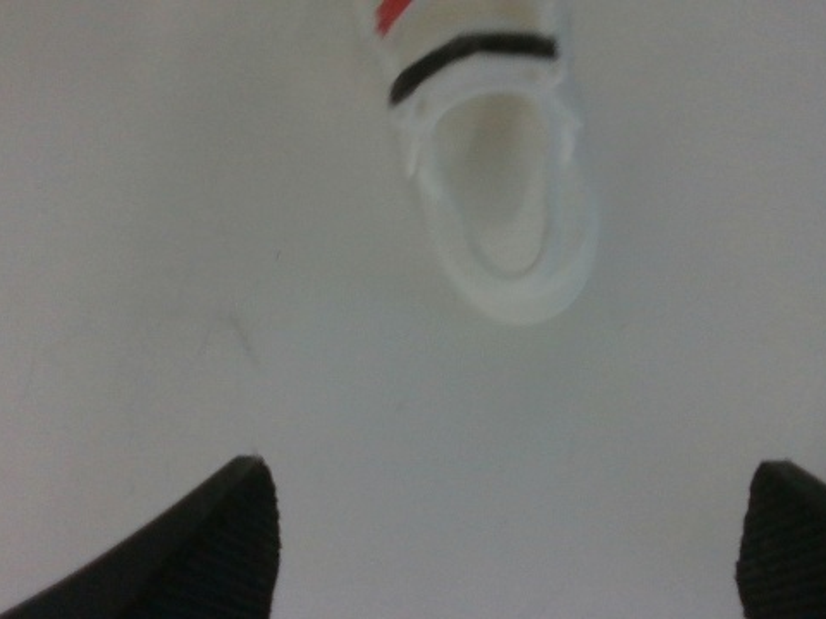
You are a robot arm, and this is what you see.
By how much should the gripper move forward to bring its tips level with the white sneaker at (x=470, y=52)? Approx. 84 millimeters.
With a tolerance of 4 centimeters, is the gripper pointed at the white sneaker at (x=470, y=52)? Nope.
